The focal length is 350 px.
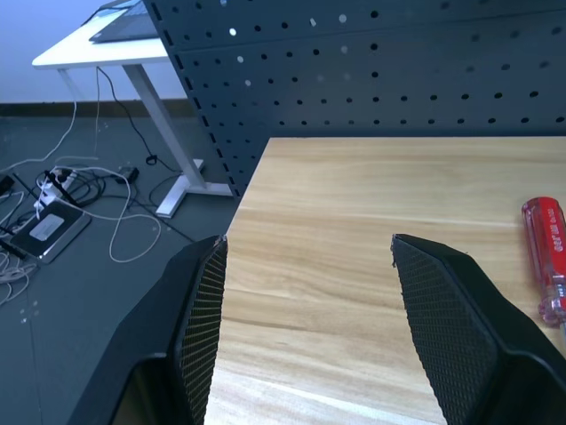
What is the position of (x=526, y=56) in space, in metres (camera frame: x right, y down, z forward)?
(0.180, -0.116, 0.257)

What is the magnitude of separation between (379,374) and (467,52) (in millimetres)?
244

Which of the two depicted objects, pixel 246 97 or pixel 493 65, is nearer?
pixel 493 65

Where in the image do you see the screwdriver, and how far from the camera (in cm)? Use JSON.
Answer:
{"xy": [549, 249], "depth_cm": 21.7}

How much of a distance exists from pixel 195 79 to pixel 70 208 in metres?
1.572

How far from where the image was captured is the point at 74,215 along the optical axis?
5.279ft

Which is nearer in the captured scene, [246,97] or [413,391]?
[413,391]

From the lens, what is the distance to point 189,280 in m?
0.072

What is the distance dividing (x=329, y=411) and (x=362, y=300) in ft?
0.242

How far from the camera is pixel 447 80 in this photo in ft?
0.950

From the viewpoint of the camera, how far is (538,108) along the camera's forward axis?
28.1cm

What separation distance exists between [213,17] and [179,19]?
3.8 centimetres

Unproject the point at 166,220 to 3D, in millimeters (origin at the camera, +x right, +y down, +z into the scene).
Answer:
(-498, 33, 1498)

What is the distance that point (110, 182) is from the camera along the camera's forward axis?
5.823ft

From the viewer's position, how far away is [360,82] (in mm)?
317

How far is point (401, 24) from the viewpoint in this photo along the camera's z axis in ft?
0.883

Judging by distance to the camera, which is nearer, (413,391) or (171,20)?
(413,391)

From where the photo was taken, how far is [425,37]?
270 millimetres
